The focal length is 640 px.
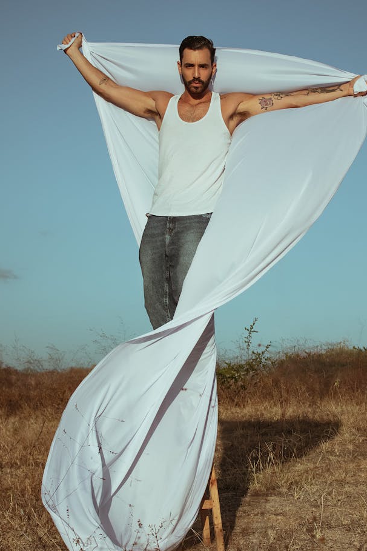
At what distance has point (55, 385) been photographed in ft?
28.8

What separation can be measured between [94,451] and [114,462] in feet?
0.34

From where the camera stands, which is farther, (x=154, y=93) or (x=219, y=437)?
(x=219, y=437)

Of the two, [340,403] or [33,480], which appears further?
[340,403]

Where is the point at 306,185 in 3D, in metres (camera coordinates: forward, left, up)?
(3.21, -0.62, 0.45)

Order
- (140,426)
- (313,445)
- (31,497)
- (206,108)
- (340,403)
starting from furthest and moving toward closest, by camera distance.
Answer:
(340,403) > (313,445) > (31,497) > (206,108) > (140,426)

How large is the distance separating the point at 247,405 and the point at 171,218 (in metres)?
5.06

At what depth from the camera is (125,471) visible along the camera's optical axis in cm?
287

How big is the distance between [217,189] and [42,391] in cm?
601

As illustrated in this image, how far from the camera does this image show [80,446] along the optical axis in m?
2.89

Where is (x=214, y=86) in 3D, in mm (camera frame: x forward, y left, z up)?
(3658, -174, 1070)

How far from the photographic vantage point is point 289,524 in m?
3.66

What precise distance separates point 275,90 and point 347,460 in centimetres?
310

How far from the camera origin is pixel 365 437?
5998 mm

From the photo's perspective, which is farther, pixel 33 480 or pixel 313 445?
pixel 313 445

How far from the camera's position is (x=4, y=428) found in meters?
6.73

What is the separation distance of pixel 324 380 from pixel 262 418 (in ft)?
6.15

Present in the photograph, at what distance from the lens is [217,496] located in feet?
10.5

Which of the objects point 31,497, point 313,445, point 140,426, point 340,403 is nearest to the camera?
point 140,426

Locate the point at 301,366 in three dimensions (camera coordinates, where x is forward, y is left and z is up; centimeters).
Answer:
(1006, -187, -143)

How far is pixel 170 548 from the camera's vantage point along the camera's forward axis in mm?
2964

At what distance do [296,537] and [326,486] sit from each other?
40.5 inches

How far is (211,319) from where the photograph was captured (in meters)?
3.10
